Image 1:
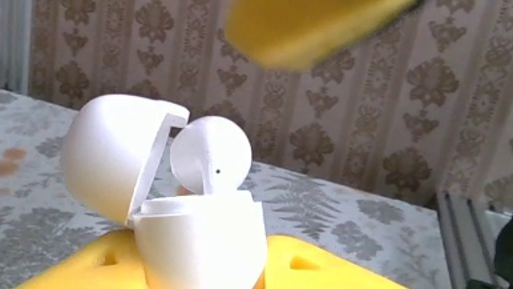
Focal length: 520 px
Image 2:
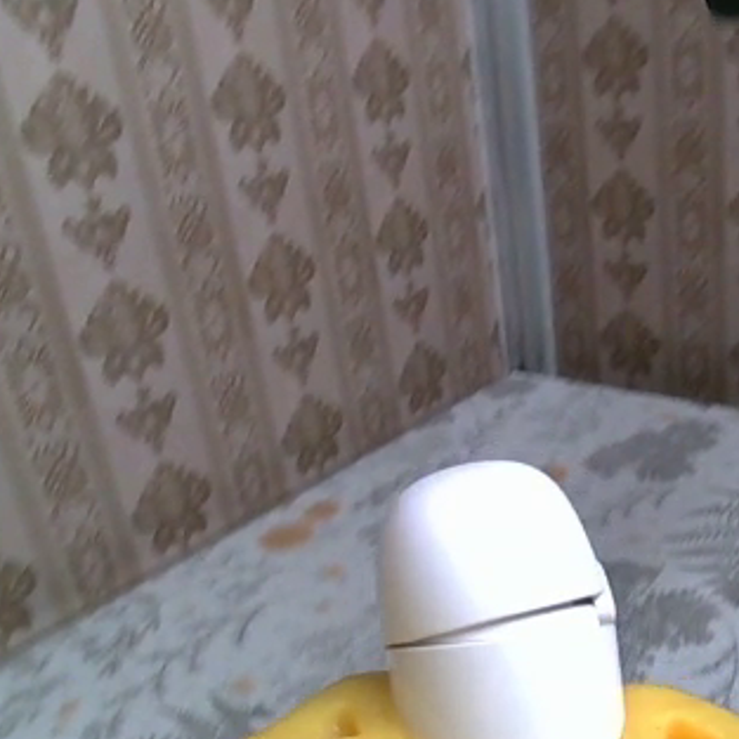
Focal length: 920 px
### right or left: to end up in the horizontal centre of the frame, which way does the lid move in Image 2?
left

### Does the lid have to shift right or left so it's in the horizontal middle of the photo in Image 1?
right

